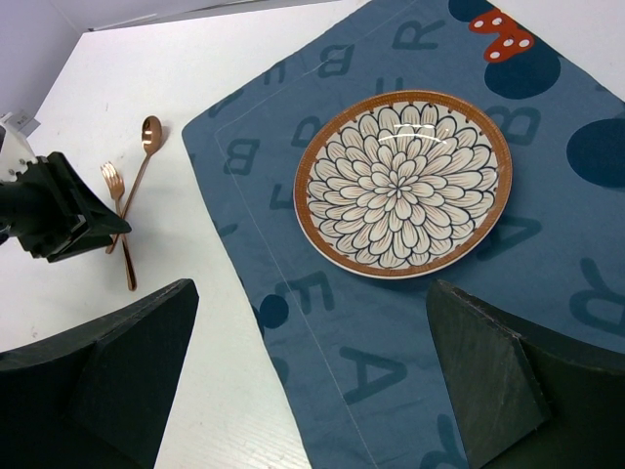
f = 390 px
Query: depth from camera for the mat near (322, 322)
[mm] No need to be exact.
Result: approx. 369 millimeters
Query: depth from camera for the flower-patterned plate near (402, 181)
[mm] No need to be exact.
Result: approx. 393 millimeters
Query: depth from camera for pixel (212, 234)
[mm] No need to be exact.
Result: approx. 463 millimeters
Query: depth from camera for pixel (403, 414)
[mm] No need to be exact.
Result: approx. 316 millimeters
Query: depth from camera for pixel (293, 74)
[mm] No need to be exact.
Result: approx. 520 millimeters
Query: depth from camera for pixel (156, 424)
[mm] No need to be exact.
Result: approx. 113 millimeters
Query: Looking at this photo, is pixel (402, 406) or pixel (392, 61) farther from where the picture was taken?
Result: pixel (392, 61)
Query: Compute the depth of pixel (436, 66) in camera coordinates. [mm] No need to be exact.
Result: approx. 444 millimeters
